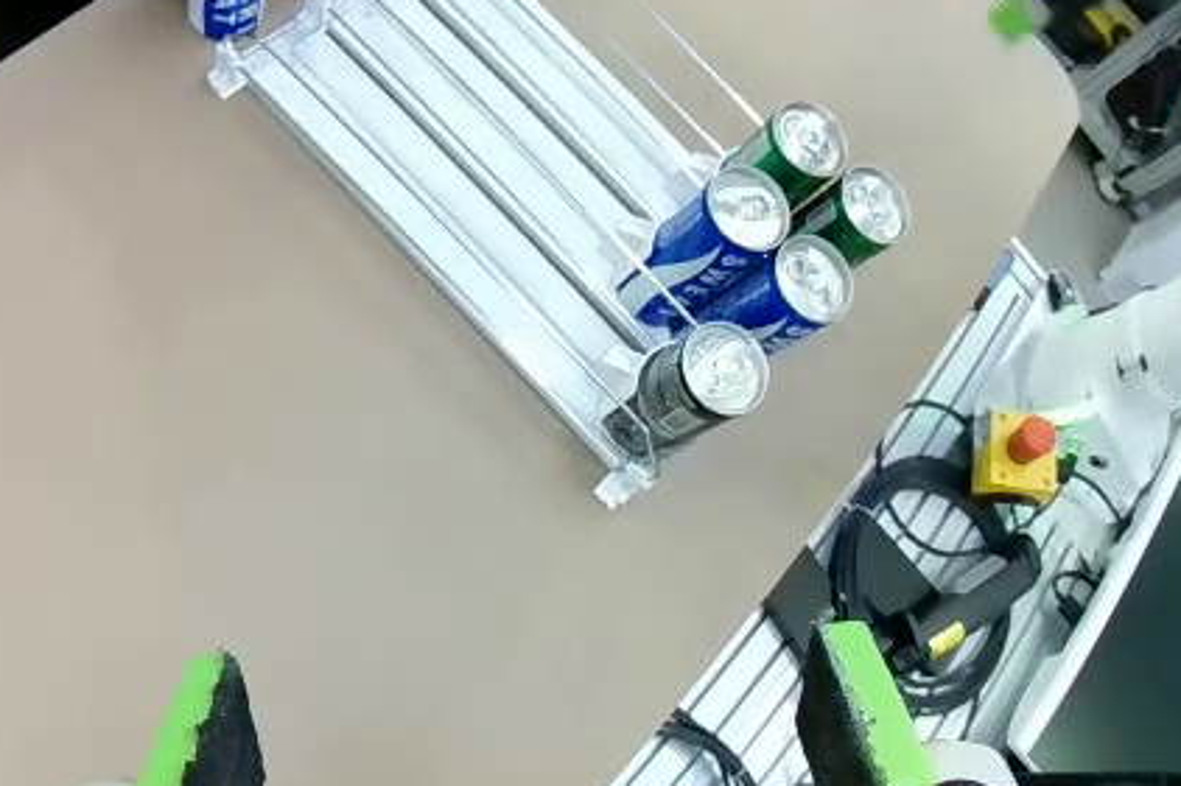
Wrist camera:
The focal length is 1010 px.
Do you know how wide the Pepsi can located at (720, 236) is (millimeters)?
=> Approx. 50 millimetres
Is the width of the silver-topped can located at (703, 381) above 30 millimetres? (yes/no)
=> Yes
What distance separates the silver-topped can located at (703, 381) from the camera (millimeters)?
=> Approx. 521 millimetres
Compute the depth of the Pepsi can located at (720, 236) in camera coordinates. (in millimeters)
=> Approx. 534 millimetres
